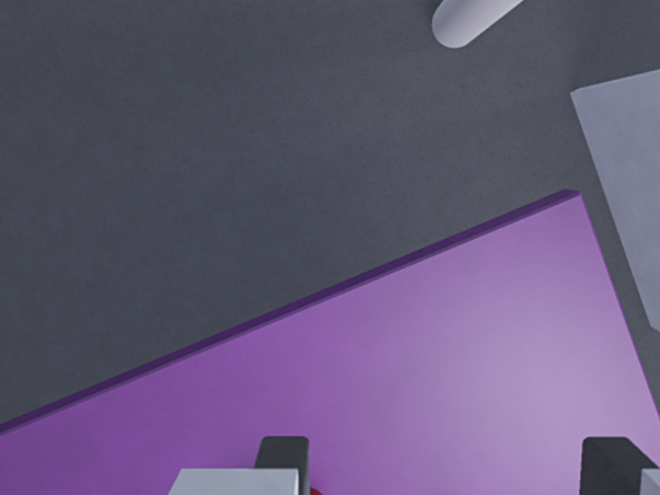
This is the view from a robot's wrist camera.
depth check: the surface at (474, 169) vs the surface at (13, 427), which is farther surface at (474, 169)
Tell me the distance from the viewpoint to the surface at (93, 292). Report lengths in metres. 1.150
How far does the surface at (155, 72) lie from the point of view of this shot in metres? 1.066
